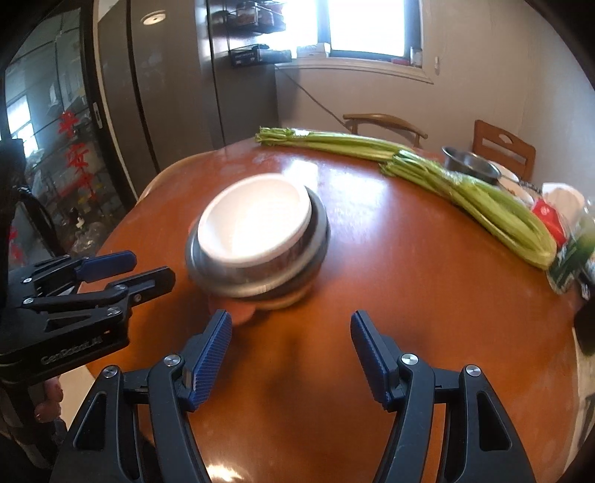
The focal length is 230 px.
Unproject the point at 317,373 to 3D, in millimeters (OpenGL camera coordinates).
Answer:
(21, -104, -181)

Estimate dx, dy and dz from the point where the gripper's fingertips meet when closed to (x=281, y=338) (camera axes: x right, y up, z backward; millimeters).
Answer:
(-13, -44, -77)

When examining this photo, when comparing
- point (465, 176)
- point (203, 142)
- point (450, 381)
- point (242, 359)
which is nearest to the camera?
point (450, 381)

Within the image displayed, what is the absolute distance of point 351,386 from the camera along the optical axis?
169mm

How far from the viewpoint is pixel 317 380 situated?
0.578 feet

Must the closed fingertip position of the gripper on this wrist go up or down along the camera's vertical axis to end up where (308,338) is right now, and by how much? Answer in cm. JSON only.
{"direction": "down", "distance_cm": 4.3}

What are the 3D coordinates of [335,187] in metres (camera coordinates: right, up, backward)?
(0.075, 0.121, -0.400)

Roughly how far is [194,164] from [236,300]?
0.485 meters

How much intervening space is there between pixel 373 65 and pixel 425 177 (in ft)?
3.366

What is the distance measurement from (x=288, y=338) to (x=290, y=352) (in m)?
0.015

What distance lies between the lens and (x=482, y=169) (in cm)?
40.2

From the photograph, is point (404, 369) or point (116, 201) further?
point (116, 201)

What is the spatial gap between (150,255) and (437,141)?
1432 mm

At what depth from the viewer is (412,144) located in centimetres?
109.4

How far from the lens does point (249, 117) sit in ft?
3.336

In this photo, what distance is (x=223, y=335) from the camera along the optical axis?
0.103 metres

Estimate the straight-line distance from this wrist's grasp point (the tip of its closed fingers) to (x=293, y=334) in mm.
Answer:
90

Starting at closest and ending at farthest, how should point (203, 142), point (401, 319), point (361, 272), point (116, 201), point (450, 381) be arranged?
point (450, 381)
point (401, 319)
point (361, 272)
point (203, 142)
point (116, 201)

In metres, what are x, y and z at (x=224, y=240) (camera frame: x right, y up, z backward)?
(-0.063, 0.012, -0.201)

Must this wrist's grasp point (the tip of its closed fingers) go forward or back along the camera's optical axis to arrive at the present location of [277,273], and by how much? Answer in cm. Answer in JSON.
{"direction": "forward", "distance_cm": 4.9}

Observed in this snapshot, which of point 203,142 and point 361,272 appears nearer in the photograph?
point 361,272

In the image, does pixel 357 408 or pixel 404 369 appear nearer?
pixel 404 369

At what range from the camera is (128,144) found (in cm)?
104.4

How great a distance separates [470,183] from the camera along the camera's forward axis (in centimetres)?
31.1

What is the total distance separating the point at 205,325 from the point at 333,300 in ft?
0.450

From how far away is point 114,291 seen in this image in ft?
0.312

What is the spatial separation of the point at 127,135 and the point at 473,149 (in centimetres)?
194.8
